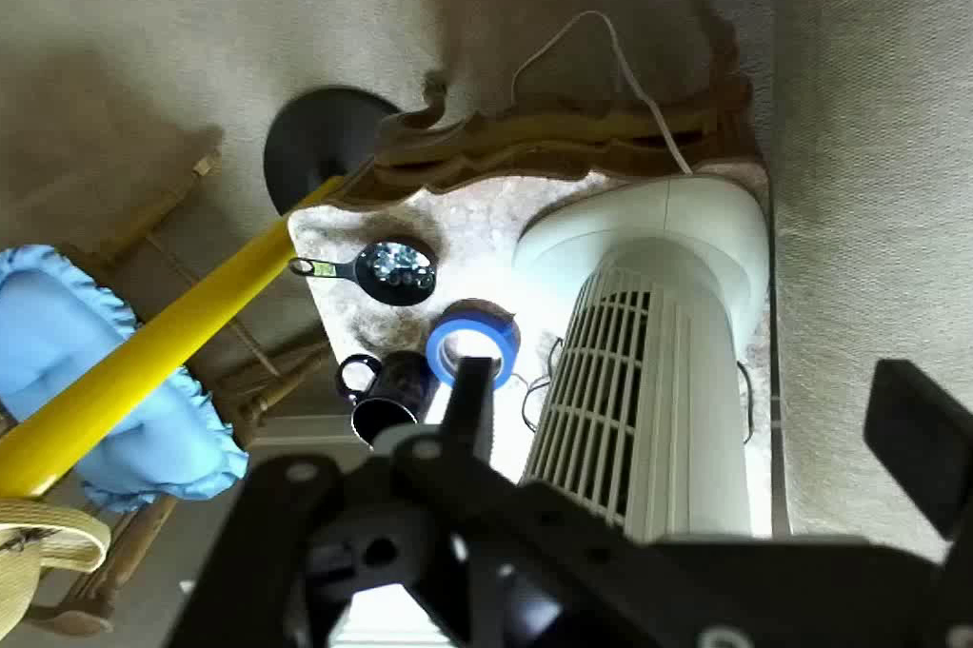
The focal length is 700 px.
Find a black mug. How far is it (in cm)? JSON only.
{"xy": [391, 403], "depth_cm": 86.1}
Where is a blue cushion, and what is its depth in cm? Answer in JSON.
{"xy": [52, 321], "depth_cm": 106.3}
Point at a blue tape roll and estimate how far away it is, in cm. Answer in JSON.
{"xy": [467, 321], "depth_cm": 80.2}
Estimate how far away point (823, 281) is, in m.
0.617
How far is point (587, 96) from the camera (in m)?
1.227
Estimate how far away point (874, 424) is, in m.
0.158
